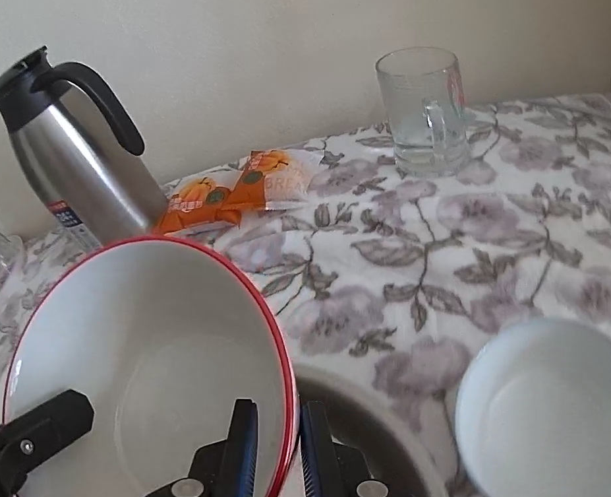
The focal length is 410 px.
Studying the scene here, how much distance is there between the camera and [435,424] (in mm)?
232

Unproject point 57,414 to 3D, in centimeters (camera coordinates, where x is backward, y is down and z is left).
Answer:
(-12.0, 5.9, 9.2)

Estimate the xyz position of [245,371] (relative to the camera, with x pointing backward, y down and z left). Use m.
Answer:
(-0.148, 0.047, 0.023)

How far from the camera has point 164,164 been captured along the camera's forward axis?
22.75 inches

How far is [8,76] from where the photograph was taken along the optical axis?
12.19 inches

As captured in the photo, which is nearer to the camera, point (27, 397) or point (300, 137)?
point (27, 397)

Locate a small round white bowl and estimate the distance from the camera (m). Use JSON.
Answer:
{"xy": [553, 421], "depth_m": 0.189}

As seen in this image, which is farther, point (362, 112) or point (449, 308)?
point (362, 112)

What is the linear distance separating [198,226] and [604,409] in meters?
0.41

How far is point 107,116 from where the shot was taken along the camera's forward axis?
0.35 m

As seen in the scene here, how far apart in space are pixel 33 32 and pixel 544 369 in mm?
670

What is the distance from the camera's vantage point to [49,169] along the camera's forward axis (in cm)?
37.3

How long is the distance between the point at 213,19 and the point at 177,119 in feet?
0.51

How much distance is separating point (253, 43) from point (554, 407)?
49.0 centimetres

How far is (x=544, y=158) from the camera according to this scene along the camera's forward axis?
370 mm

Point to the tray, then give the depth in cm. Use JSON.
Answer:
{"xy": [391, 428], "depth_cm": 18.3}

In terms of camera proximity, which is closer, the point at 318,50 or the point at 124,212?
the point at 124,212

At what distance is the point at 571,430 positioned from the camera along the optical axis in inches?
7.17

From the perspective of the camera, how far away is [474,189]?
36.8cm
